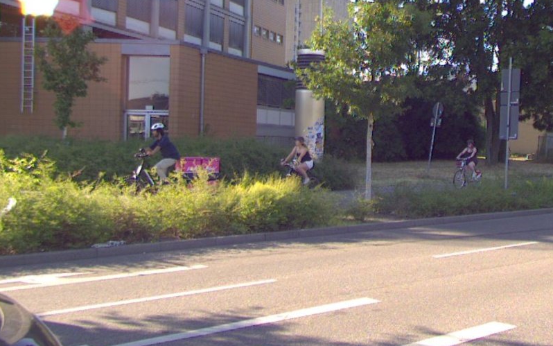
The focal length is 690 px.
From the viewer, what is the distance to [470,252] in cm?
1032

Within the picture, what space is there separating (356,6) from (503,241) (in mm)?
5755

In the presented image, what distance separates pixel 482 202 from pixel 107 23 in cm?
3020

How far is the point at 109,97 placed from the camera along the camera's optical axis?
91.2 feet

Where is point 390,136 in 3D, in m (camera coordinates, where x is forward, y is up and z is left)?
(41.97, 2.18, -7.05)

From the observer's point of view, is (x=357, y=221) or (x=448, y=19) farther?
(x=448, y=19)

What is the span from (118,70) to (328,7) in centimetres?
1510

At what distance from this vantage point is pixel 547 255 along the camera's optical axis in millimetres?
10015

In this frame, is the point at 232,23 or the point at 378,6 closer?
the point at 378,6

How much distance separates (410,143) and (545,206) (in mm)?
26326

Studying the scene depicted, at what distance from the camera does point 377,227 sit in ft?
44.0

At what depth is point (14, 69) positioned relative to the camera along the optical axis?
2906 cm

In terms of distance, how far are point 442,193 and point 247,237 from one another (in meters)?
5.88

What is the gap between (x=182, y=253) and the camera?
402 inches

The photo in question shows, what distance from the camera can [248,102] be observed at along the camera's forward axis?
31.7 meters

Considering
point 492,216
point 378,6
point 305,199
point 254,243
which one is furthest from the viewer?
point 492,216

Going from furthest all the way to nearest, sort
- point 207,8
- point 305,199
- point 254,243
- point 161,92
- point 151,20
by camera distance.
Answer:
point 207,8 > point 151,20 > point 161,92 > point 305,199 > point 254,243

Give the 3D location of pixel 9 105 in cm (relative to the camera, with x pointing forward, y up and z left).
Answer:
(2919, 268, 1092)

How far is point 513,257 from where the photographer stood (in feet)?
32.1

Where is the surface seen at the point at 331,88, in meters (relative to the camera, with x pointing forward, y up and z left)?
(14.43, 1.72, -1.18)

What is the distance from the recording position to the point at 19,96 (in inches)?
1134

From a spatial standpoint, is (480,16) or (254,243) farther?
(480,16)

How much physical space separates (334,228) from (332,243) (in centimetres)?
173
